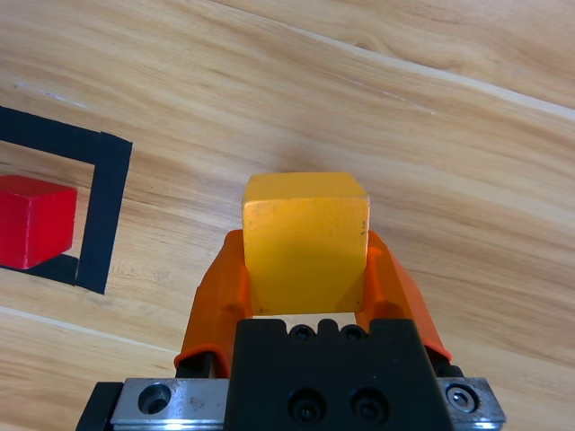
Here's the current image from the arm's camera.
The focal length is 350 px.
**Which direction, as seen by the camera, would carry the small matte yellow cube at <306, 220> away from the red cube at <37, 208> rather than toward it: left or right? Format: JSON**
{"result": "right"}

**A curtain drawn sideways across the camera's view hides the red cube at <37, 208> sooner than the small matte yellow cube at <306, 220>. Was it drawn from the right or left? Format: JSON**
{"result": "left"}

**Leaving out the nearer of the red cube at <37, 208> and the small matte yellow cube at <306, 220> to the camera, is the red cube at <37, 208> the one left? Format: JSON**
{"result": "yes"}

